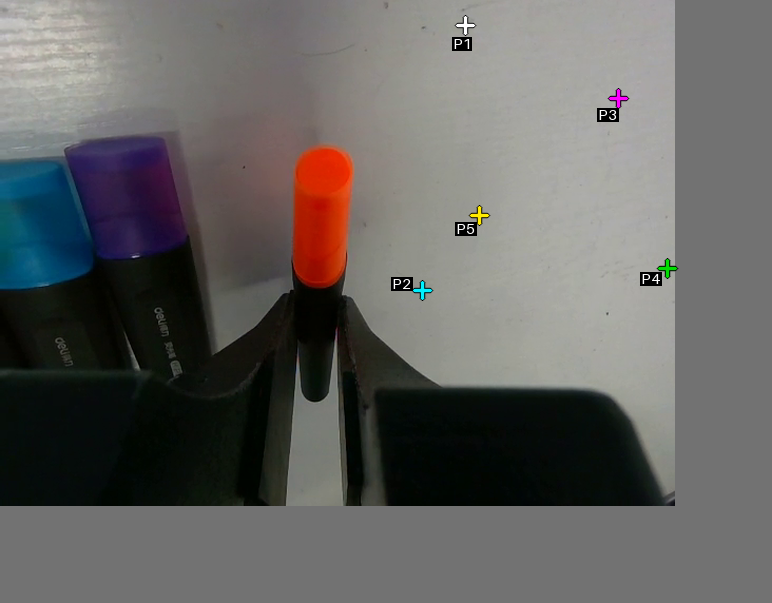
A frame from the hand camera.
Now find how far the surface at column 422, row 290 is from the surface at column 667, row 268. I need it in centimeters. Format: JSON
{"answer_cm": 19.1}
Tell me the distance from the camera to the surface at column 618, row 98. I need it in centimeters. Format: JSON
{"answer_cm": 18.7}
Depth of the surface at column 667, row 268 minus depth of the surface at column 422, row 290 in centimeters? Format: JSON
{"answer_cm": 7.2}
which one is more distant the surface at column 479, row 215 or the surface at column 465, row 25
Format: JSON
{"answer": "surface at column 479, row 215"}
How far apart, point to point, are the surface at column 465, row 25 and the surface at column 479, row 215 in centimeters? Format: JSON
{"answer_cm": 7.9}
